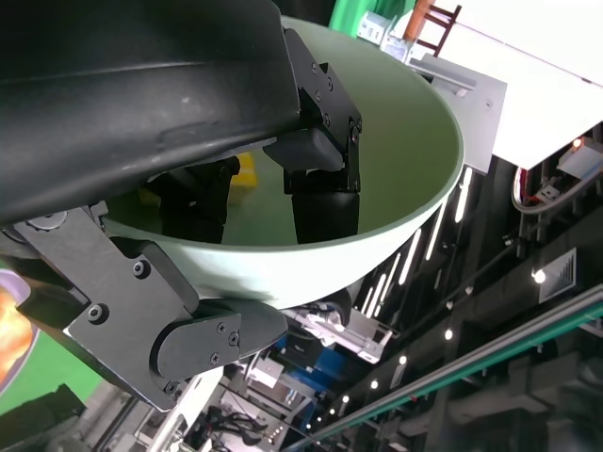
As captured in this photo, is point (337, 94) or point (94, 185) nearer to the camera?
point (94, 185)

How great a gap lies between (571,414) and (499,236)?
2663mm

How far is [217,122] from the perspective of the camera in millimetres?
77

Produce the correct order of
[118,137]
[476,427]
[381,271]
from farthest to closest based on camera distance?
[381,271] > [476,427] > [118,137]

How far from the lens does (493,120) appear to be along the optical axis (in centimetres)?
126.6

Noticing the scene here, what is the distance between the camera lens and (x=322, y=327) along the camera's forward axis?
265.4 cm

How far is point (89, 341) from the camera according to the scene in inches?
3.11

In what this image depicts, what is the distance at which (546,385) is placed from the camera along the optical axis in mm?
3333

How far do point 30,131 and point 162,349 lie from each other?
0.057 m

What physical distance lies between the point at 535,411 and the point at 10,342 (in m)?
4.587

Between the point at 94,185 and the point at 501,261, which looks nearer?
the point at 94,185

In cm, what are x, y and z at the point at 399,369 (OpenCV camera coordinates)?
(155.1, 241.7, 622.3)

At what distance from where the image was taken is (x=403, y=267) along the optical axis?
253.50 inches

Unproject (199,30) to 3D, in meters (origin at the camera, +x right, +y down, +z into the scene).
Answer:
(-0.022, -0.040, 0.074)

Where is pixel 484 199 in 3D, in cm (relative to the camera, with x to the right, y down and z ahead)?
(257.3, -40.8, 532.3)

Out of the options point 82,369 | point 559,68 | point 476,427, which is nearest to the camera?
point 82,369

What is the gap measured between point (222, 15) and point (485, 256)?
18.982ft

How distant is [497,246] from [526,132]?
3.713 m

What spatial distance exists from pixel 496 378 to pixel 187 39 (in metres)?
5.030

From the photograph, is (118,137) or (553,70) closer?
(118,137)

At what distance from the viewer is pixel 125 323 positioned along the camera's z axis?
0.278 feet

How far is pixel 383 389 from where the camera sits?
658.2 centimetres

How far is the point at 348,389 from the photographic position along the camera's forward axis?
6.979 metres
